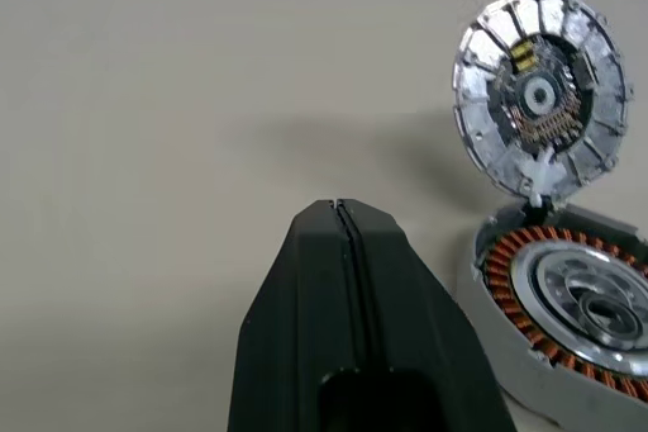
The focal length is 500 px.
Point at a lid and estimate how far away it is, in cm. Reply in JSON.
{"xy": [543, 91], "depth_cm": 21.2}
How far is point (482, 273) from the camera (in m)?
0.181
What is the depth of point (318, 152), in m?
0.252
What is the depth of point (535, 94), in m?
0.212
